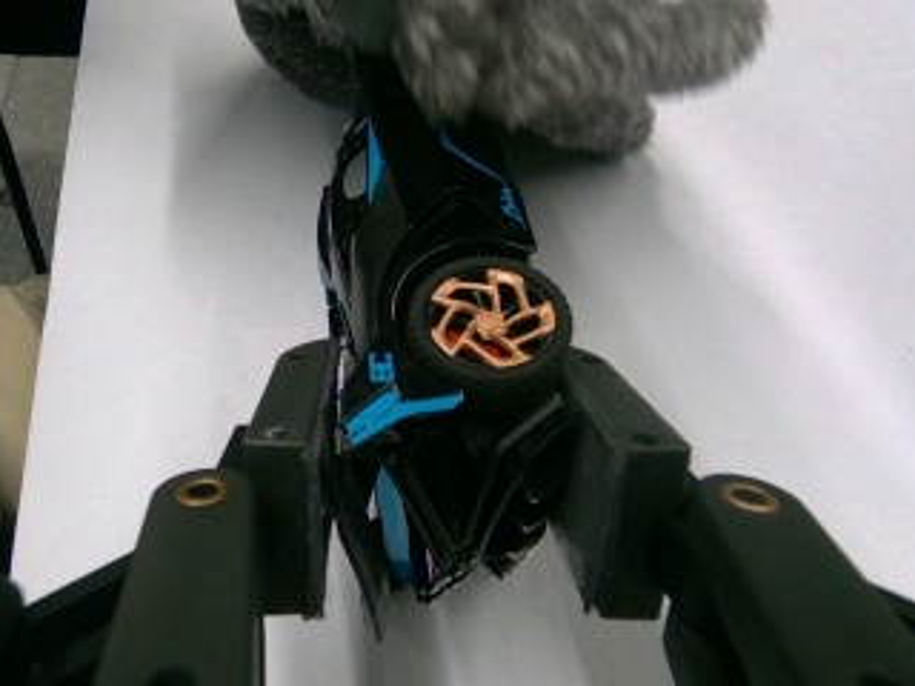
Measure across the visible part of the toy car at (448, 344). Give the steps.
Actual size ≈ 6.6 cm
Edges: (432, 127), (467, 574)
Size in pixels = sqrt((467 - 432)^2 + (574 - 127)^2) = 448 px
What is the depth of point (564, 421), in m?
0.074
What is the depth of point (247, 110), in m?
0.224
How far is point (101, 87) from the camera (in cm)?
23.3
